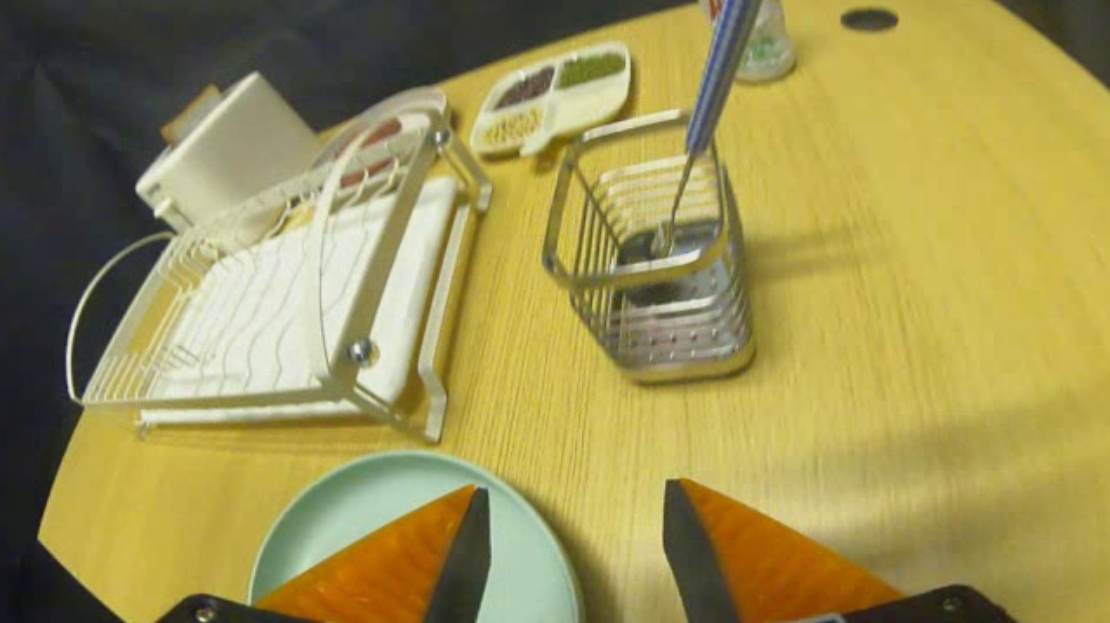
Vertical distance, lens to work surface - 0.247 m
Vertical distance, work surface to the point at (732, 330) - 0.028 m
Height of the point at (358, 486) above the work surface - 0.018 m
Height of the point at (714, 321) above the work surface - 0.033 m
